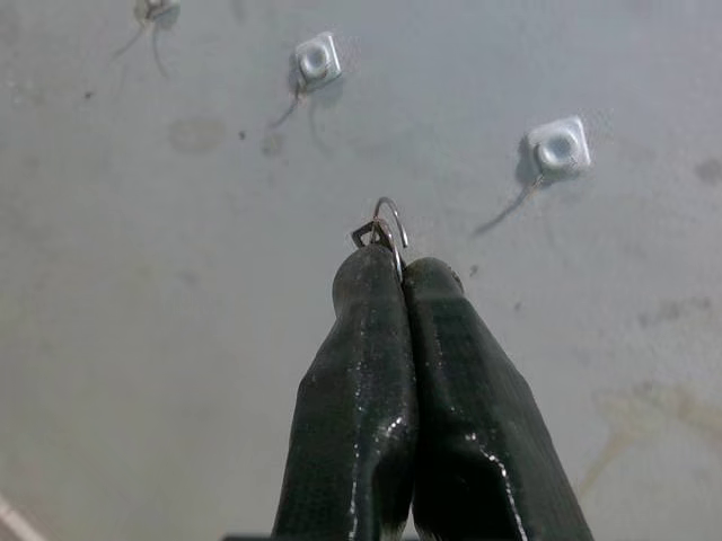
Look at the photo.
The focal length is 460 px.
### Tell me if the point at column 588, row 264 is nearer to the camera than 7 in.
nope

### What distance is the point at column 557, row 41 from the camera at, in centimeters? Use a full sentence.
The range from the camera to the point at column 557, row 41 is 36.7 cm.

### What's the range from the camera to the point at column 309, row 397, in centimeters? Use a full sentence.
From the lens, the point at column 309, row 397 is about 6.2 cm away.

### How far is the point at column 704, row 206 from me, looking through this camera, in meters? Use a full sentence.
The distance between the lens and the point at column 704, row 206 is 0.342 m.

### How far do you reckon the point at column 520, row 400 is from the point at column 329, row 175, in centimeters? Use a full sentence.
Measured in 3D, the distance from the point at column 520, row 400 to the point at column 329, row 175 is 42.3 cm.

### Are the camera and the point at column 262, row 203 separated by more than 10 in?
yep

